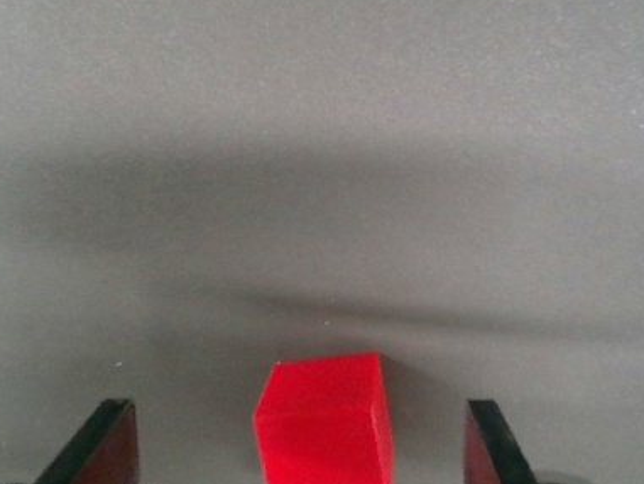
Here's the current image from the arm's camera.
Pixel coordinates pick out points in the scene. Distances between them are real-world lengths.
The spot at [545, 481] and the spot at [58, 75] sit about 203 millimetres from each other.
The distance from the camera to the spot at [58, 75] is 202 millimetres.
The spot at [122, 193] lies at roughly 209 millimetres from the camera.
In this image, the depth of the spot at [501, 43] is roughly 187 millimetres.
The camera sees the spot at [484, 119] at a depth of 192 millimetres.
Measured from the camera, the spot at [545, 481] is 216 millimetres away.
